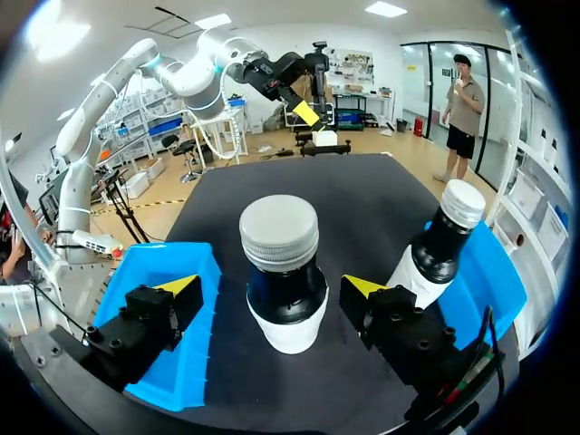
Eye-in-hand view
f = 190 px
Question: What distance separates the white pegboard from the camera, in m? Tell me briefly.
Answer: The depth is 3.138 m.

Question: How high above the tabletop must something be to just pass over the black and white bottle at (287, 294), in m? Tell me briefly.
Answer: It reaches 0.195 m.

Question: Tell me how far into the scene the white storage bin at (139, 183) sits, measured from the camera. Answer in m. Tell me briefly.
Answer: It's 2.203 m away.

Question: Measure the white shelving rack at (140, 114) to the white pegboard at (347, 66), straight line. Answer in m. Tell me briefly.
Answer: About 4.887 m, straight-line.

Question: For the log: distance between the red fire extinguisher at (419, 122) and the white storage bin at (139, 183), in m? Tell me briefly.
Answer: My estimate is 5.348 m.

